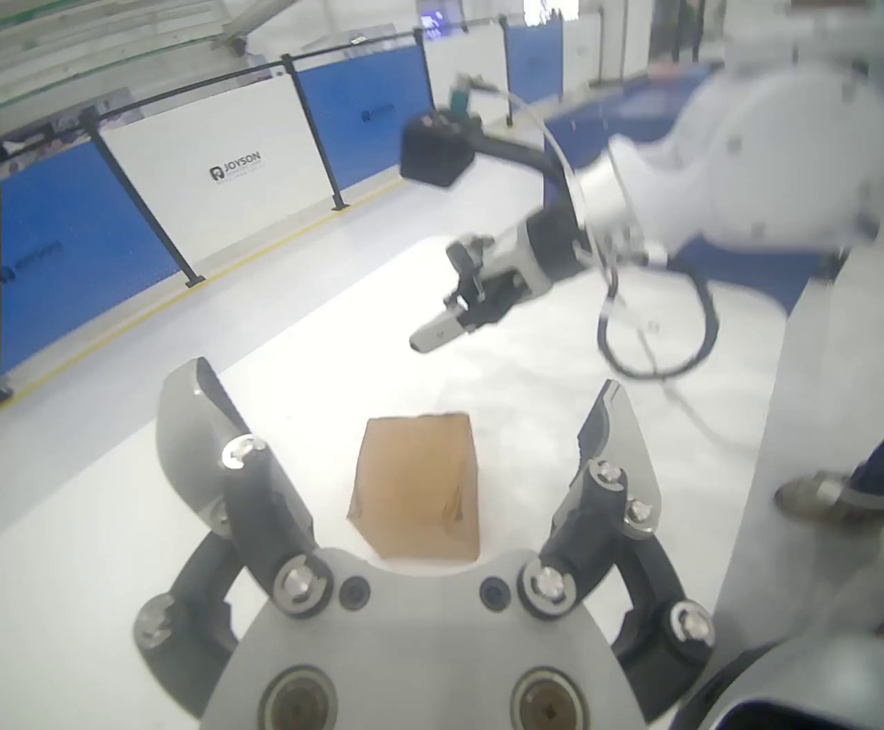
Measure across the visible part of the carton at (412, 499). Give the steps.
Physical span: about 10.8 cm
Opposite edges: (411, 417), (414, 560)
Span in pixels = sqrt((414 - 411)^2 + (560 - 417)^2) = 143 px
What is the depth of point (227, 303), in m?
2.190
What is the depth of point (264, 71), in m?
2.295
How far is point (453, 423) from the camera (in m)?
0.240
